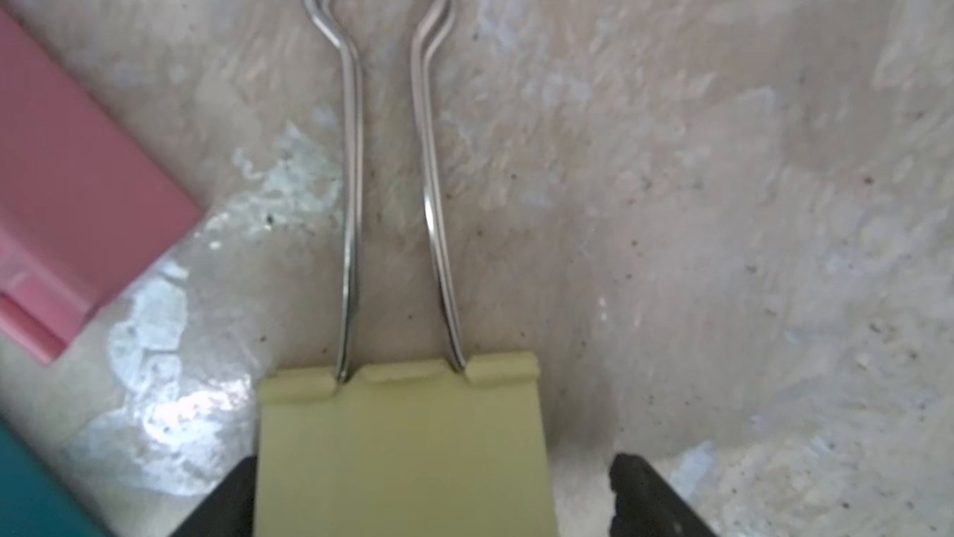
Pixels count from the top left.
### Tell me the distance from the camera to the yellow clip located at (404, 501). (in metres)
0.080 meters

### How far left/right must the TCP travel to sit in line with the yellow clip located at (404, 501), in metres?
0.007 meters left

